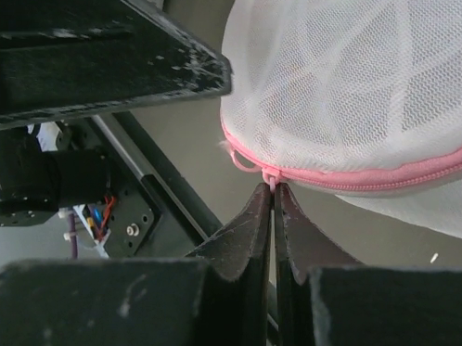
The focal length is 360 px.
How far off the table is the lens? Approx. 10.3 inches
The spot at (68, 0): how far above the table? Approx. 8.0 inches
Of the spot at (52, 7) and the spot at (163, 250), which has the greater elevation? The spot at (52, 7)
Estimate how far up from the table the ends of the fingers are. Approx. 5.3 inches
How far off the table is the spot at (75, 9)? Approx. 8.0 inches
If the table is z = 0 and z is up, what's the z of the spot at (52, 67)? Approx. 8.1 inches
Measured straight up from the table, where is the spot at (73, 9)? Approx. 8.0 inches
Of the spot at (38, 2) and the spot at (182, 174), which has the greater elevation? The spot at (38, 2)
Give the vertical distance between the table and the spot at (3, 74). Approx. 8.5 inches
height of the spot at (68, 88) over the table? Approx. 8.0 inches
